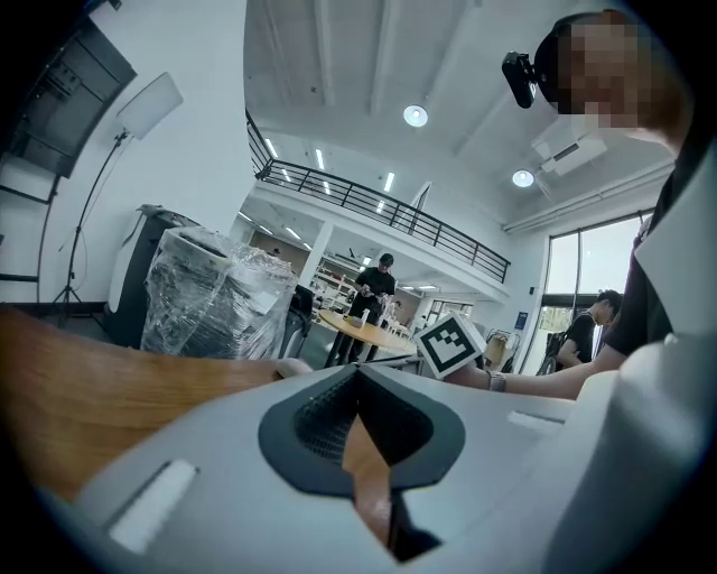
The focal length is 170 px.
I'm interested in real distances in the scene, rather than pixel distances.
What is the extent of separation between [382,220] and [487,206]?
3154mm

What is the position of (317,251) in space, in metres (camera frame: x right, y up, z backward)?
(-0.885, 0.729, -3.706)

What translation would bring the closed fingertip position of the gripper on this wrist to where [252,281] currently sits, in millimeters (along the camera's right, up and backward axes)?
(-378, 61, -436)

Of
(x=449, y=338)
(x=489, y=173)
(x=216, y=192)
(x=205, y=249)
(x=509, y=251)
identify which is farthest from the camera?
(x=509, y=251)

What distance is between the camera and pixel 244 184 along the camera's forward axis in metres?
1.852

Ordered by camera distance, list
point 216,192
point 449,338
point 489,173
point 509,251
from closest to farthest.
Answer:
point 449,338, point 216,192, point 489,173, point 509,251

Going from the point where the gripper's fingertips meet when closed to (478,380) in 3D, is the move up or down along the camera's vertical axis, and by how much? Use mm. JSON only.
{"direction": "down", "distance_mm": 69}

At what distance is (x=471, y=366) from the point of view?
7.24 inches

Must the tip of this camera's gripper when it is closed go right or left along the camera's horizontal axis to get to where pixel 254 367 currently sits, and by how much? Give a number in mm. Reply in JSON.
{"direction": "left", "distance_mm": 320}

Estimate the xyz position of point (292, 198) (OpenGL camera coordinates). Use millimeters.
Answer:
(-1557, 2072, -3728)

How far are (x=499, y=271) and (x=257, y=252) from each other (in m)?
5.457

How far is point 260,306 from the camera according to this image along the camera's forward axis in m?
0.596

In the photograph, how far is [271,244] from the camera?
19.195ft

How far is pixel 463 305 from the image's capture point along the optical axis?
5084mm

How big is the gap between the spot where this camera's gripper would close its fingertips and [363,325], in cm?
188.7

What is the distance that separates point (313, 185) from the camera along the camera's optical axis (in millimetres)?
3982

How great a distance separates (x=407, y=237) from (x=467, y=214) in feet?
7.107

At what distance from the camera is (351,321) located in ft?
5.766

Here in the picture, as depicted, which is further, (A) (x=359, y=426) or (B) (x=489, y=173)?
(B) (x=489, y=173)

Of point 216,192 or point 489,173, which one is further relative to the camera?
point 489,173

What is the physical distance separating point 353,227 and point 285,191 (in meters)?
1.961

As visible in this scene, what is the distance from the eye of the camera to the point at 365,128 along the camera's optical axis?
357.3cm

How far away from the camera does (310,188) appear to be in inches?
147.57

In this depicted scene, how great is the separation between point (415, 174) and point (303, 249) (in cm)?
433.1

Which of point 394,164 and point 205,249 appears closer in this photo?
point 205,249

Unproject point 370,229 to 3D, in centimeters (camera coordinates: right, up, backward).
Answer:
(29.6, 124.1, -371.4)

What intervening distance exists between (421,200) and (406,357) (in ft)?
16.231
